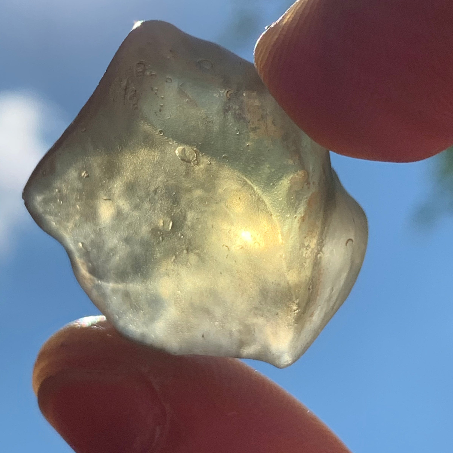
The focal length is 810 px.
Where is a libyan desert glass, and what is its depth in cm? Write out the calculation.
Position in the image: (197, 206)
Opposite edges: (97, 89), (311, 339)
Apparent size = √((311 - 97)² + (339 - 89)²) = 329 px
Physical size ≈ 3.4 cm
Distance = focal length · physical size / apparent size = 810 · 3.4 / 329 = 8.4 cm
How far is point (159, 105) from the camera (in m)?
0.082
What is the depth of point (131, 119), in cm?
8.2
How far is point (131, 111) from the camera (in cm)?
8.2
